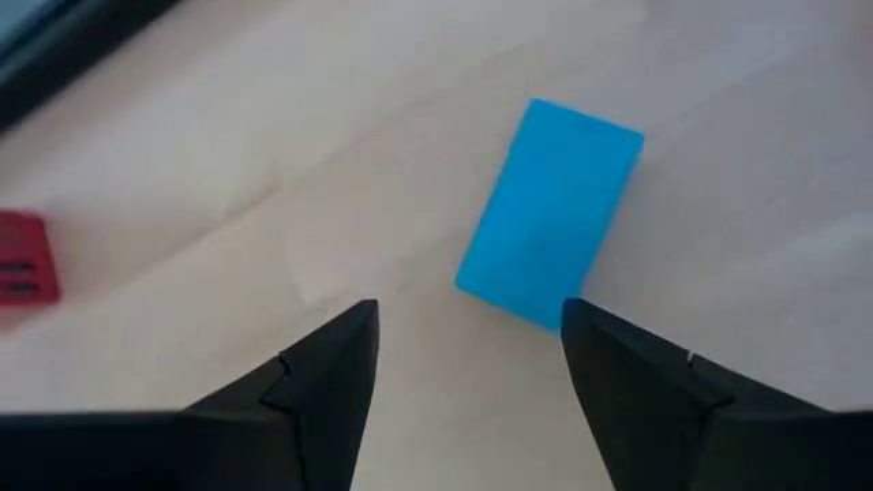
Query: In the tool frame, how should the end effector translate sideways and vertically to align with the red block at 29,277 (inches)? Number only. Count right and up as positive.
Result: [-7.3, -1.0]
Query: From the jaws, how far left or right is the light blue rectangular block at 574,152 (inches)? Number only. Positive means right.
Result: 1.2
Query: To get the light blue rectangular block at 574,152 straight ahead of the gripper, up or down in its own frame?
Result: up
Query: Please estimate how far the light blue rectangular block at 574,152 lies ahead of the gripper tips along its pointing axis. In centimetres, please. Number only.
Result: 3.3
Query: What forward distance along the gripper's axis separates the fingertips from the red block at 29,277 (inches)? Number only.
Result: 3.0
